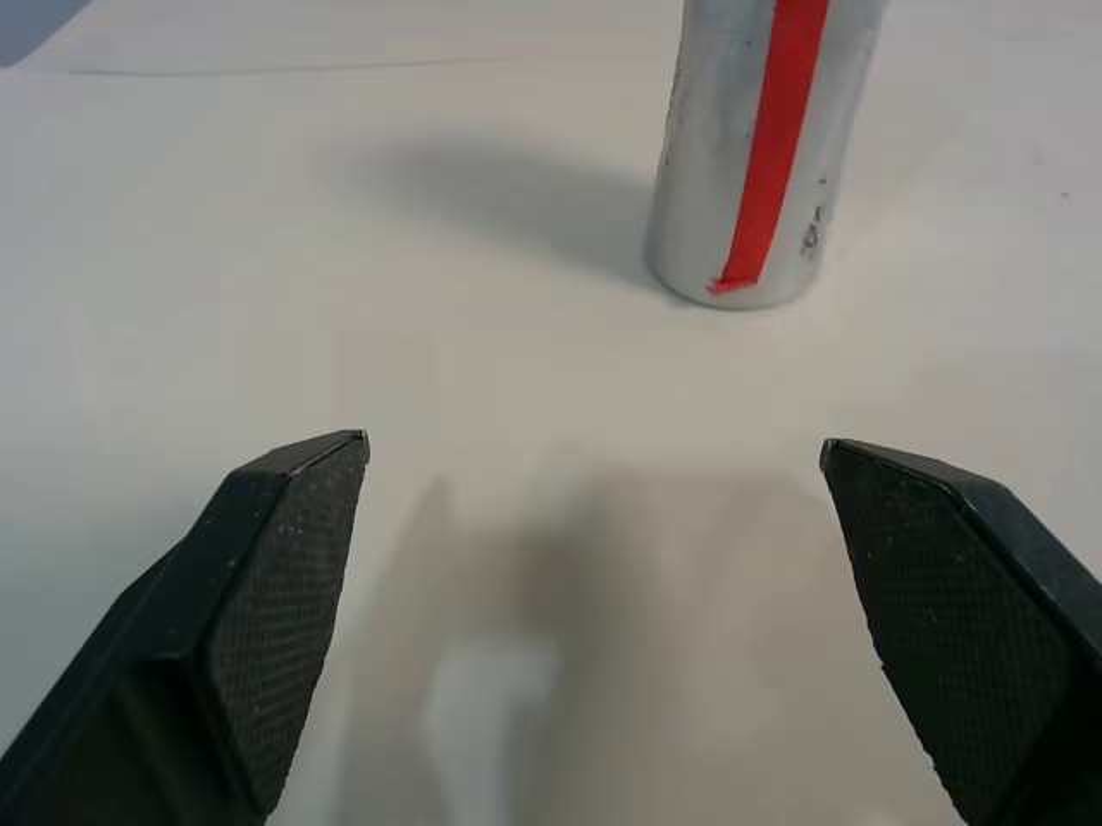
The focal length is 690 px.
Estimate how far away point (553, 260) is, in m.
0.194
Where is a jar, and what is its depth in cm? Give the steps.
Position in the image: (767, 145)
Opposite edges: (667, 131), (840, 160)
Size in pixels = √((840 - 667)² + (160 - 131)²) = 175 px
True size ≈ 4.2 cm
Depth = focal length × true size / size in pixels = 690 × 4.2 / 175 = 16.6 cm
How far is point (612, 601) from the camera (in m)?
0.122
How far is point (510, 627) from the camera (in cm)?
12.1
